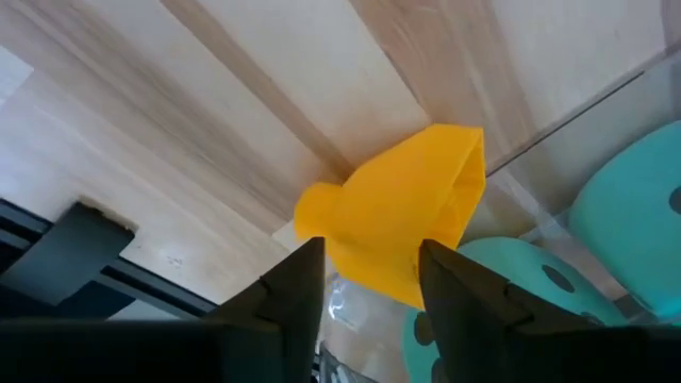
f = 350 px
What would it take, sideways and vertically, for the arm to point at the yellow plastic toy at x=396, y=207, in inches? 0.3 inches to the right and 0.3 inches up in the gripper's frame.
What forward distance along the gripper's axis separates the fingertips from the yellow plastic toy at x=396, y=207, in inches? The yellow plastic toy at x=396, y=207: 0.6 inches.
